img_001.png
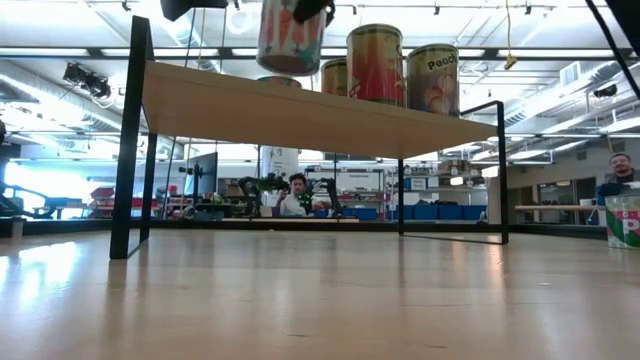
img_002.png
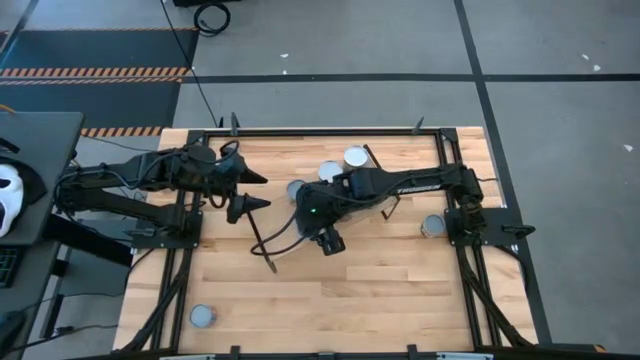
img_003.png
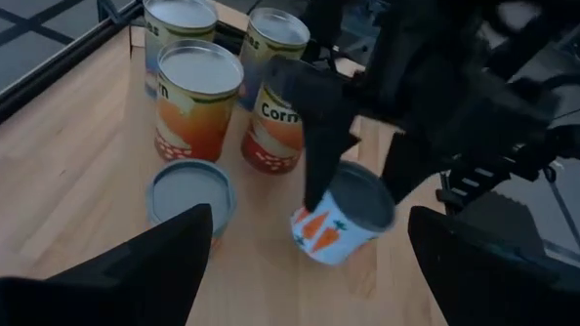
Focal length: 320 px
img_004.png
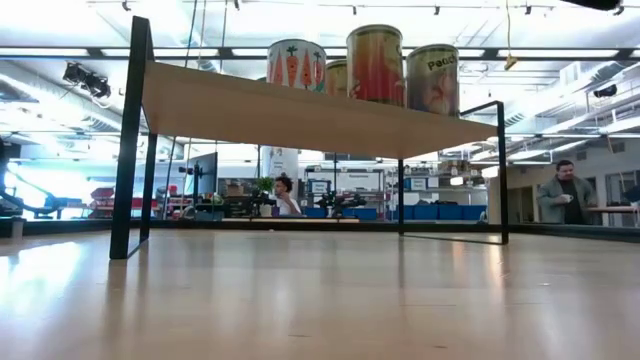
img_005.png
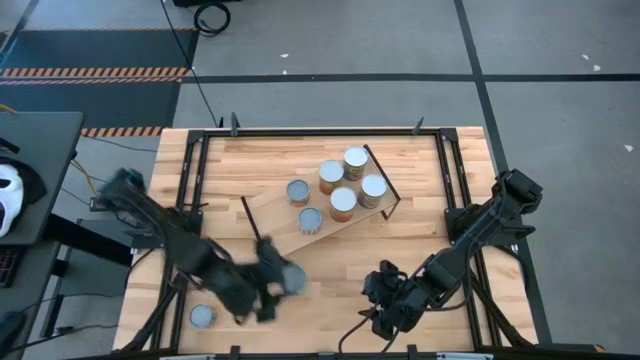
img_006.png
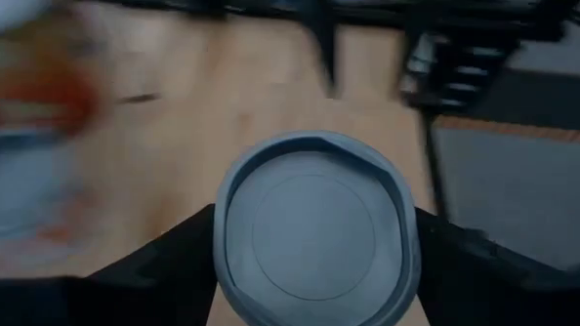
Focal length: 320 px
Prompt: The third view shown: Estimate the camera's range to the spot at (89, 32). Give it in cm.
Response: 58.6

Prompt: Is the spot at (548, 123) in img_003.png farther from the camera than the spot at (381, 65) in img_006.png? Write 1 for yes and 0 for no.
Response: 0

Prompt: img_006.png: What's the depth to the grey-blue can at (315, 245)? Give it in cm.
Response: 9.5

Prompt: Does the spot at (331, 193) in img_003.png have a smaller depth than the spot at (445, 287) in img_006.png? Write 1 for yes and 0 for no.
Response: 0

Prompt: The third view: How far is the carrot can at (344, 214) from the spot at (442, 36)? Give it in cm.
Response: 12.4

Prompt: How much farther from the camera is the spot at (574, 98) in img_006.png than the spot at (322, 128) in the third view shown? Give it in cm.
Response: 154.2

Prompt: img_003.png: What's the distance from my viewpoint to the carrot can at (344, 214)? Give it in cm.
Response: 21.9

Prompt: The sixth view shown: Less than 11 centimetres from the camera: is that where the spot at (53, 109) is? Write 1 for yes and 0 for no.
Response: 0

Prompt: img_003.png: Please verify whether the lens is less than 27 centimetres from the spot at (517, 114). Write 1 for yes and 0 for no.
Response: 1

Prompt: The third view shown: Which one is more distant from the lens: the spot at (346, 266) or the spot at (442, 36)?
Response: spot at (346, 266)

